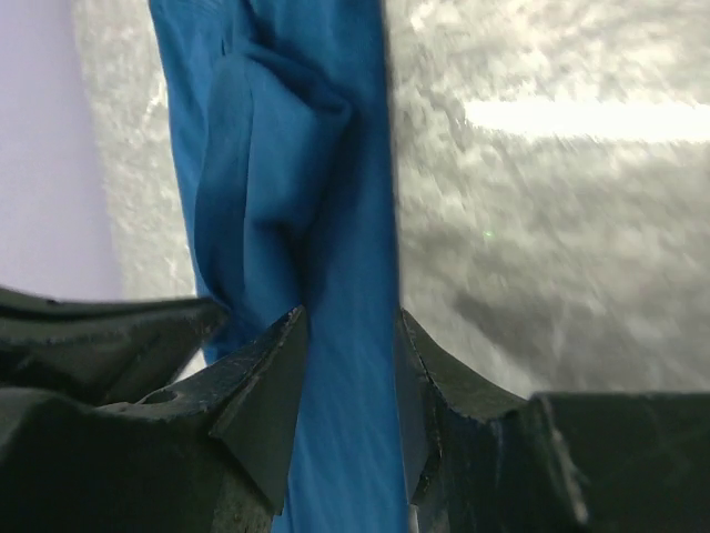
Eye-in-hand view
**Question:** Distance from the end of the fingers to the blue cloth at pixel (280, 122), please. Answer in a sentence.
**Answer:** The blue cloth is 2.9 inches away.

